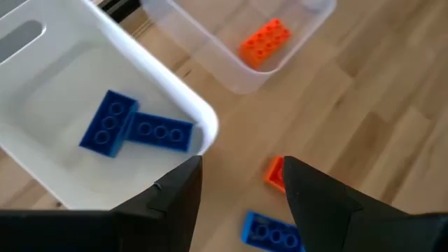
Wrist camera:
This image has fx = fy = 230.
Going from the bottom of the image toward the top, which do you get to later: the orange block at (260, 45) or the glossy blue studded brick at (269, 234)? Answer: The orange block.
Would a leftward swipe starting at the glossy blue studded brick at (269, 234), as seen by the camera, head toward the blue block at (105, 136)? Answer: Yes.
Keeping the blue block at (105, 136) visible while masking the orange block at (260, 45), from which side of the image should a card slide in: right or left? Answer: Right.
